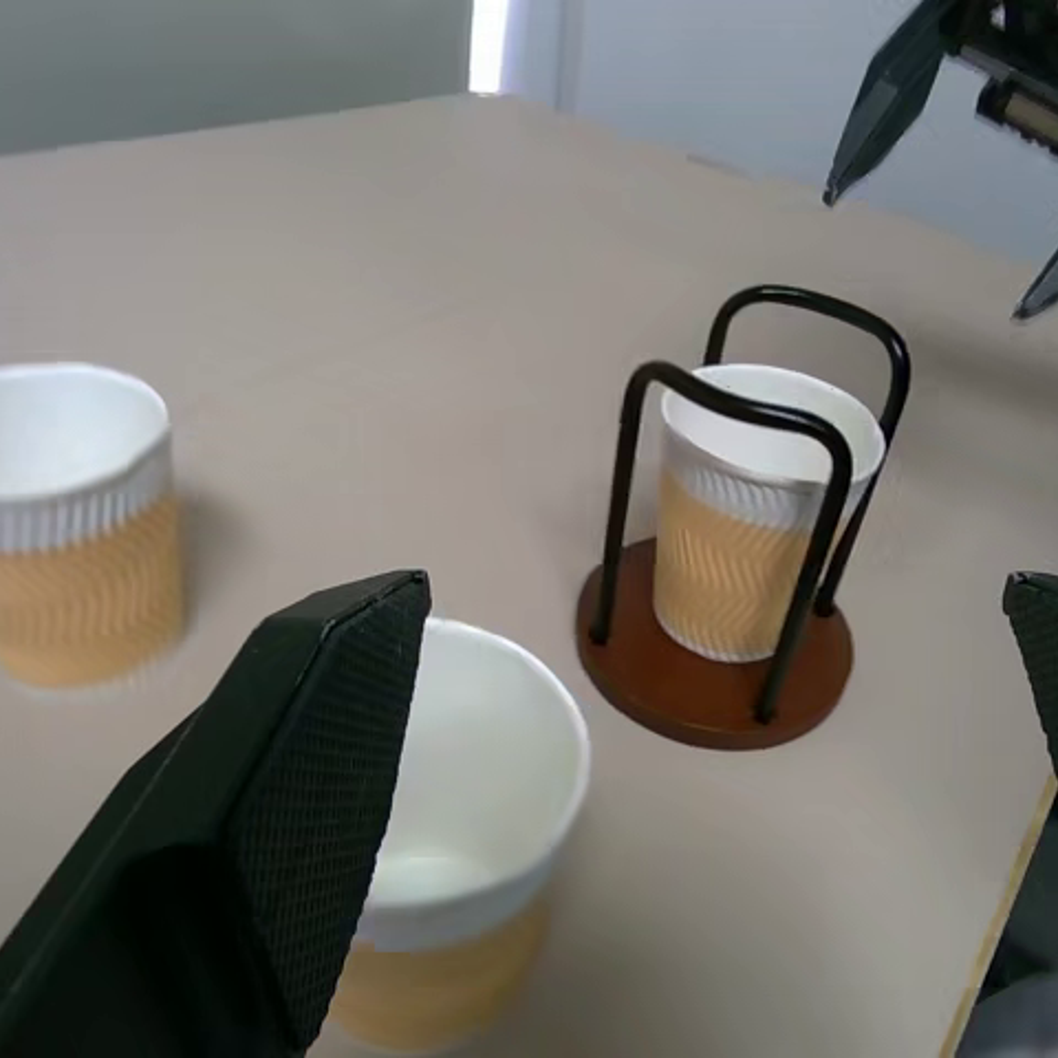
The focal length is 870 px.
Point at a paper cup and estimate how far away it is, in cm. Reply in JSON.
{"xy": [45, 501], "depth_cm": 21.6}
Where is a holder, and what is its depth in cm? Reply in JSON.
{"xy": [693, 699], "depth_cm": 29.1}
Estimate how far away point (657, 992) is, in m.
0.230
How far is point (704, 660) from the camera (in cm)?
30.5
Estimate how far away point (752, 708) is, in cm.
29.0
